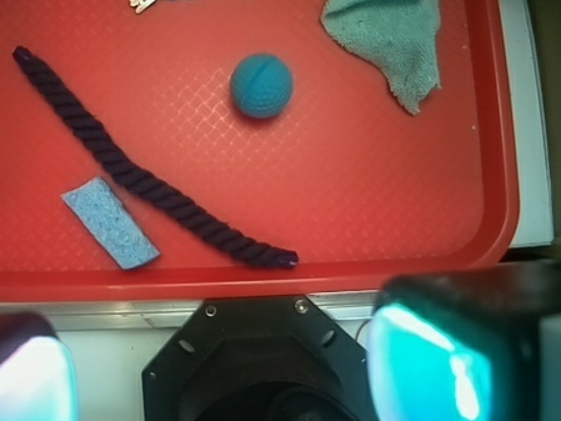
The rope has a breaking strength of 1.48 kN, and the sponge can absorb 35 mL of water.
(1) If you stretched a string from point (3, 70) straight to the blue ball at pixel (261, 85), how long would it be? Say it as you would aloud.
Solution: eighteen centimetres
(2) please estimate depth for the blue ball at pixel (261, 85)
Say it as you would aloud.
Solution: twenty-five centimetres
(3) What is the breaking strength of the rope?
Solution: The rope's breaking strength is 1.48 kN.
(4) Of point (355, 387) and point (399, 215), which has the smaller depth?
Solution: point (355, 387)
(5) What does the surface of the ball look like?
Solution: dimpled, with a groove
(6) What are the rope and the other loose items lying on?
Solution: They are lying on a red plastic tray with a raised rim.
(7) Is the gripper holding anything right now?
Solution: no, nothing
